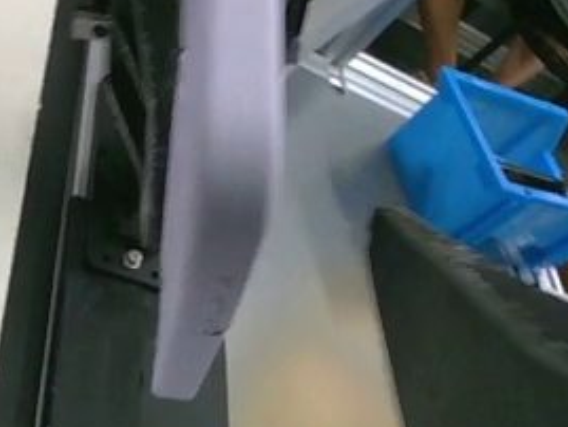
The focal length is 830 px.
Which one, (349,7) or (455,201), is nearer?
(349,7)

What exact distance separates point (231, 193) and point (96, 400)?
1.427 feet

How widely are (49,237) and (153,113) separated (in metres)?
0.367

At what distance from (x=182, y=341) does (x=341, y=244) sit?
62.0 cm

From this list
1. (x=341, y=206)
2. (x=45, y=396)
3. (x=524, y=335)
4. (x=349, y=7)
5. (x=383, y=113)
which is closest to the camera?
(x=524, y=335)

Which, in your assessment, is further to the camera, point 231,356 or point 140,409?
point 231,356

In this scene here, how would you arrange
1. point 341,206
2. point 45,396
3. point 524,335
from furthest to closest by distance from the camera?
1. point 341,206
2. point 45,396
3. point 524,335

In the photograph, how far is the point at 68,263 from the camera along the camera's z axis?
56.5cm

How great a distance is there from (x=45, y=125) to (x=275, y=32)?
538 millimetres

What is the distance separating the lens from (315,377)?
66.4 cm

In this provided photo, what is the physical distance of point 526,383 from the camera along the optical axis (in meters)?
0.092

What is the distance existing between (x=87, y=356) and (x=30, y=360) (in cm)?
3.9

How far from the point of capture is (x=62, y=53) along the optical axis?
2.254 feet

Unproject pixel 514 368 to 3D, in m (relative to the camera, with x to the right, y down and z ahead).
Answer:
(0.024, 0.016, 0.095)

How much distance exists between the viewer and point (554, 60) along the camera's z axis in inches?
84.34

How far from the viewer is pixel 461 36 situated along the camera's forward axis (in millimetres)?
2414

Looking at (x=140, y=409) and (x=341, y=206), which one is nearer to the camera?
(x=140, y=409)

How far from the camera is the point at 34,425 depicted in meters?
0.492

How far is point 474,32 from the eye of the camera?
2.417 m

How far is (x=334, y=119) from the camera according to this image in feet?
2.942

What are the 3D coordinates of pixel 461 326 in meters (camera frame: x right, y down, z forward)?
(0.022, 0.014, 0.110)

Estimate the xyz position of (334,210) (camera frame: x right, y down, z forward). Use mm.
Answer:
(46, -4, 803)

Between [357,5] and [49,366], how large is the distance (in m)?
0.324
